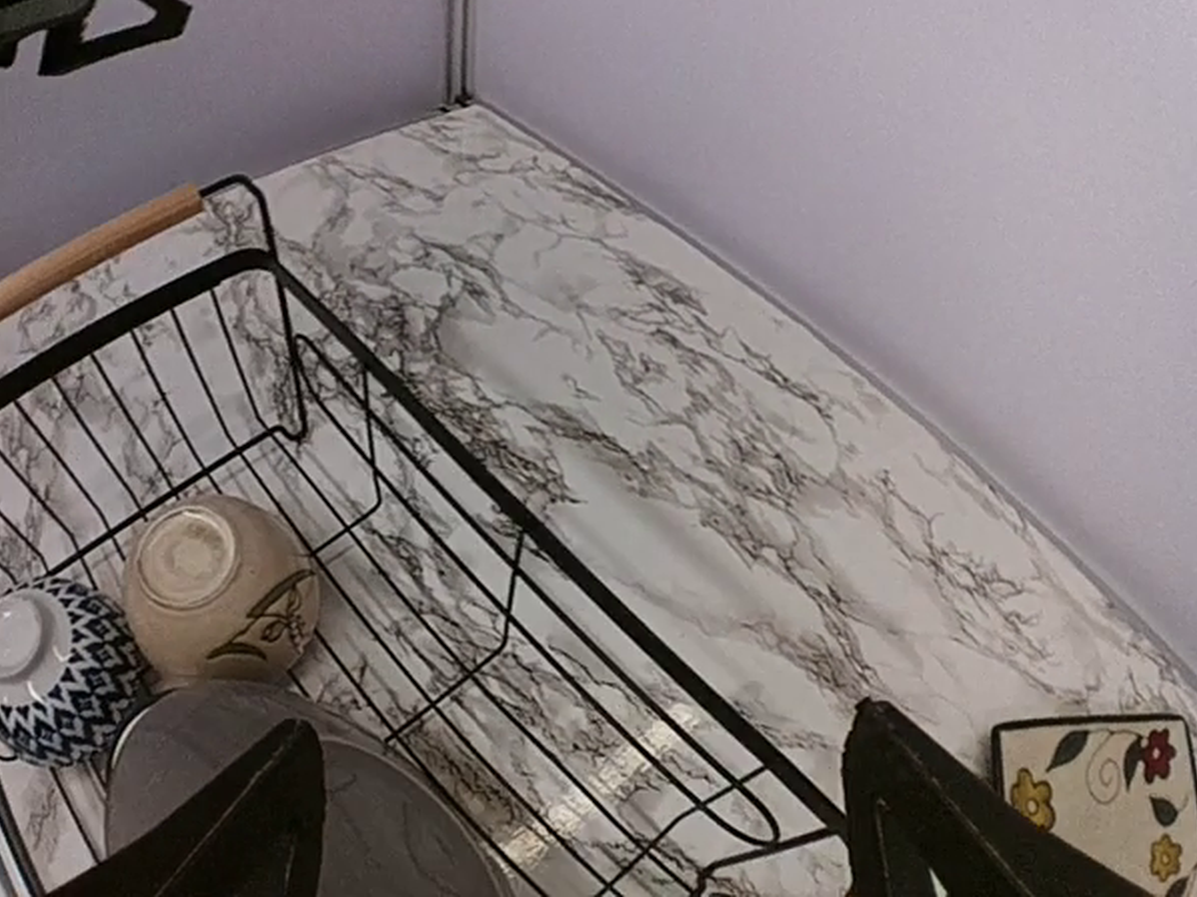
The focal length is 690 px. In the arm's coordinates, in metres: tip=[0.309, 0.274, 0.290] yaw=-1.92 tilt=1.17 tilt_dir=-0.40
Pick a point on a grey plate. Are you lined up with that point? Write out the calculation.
Grey plate: pixel (395, 835)
Going straight down, the gripper lands at: (513, 865)
Error right in the picture ≈ -0.052 m
Error up in the picture ≈ 0.005 m
Picture right, in the arm's axes = (cos(yaw), sin(yaw)) = (cos(-1.92), sin(-1.92)) = (-0.342, -0.940)
Picture up, in the arm's axes = (-sin(yaw), cos(yaw)) = (0.940, -0.342)
Move = error right × picture right + error up × picture up = -0.052 × (-0.342, -0.940) + 0.005 × (0.940, -0.342) = (0.022, 0.047) m
New position = tip + move = (0.309, 0.274) + (0.022, 0.047) = (0.331, 0.321) m
Length of the move = √(0.022² + 0.047²) = 0.052 m
Lined up (within 0.02 m)? 0.052 ≥ 0.02, so no
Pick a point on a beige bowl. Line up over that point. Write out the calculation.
Beige bowl: pixel (221, 581)
Going straight down, the gripper lands at: (513, 865)
Error right in the picture ≈ -0.150 m
Error up in the picture ≈ 0.114 m
Picture right, in the arm's axes = (cos(yaw), sin(yaw)) = (cos(-1.92), sin(-1.92)) = (-0.342, -0.940)
Picture up, in the arm's axes = (-sin(yaw), cos(yaw)) = (0.940, -0.342)
Move = error right × picture right + error up × picture up = -0.150 × (-0.342, -0.940) + 0.114 × (0.940, -0.342) = (0.158, 0.102) m
New position = tip + move = (0.309, 0.274) + (0.158, 0.102) = (0.467, 0.376) m
Length of the move = √(0.158² + 0.102²) = 0.188 m
Lined up already (within 0.02 m)? 0.188 ≥ 0.02, so no
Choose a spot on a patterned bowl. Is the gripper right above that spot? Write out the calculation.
Patterned bowl: pixel (57, 661)
Going straight down, the gripper lands at: (513, 865)
Error right in the picture ≈ -0.243 m
Error up in the picture ≈ 0.059 m
Picture right, in the arm's axes = (cos(yaw), sin(yaw)) = (cos(-1.92), sin(-1.92)) = (-0.342, -0.940)
Picture up, in the arm's axes = (-sin(yaw), cos(yaw)) = (0.940, -0.342)
Move = error right × picture right + error up × picture up = -0.243 × (-0.342, -0.940) + 0.059 × (0.940, -0.342) = (0.139, 0.208) m
New position = tip + move = (0.309, 0.274) + (0.139, 0.208) = (0.448, 0.482) m
Length of the move = √(0.139² + 0.208²) = 0.250 m
Lined up (within 0.02 m)? 0.250 ≥ 0.02, so no
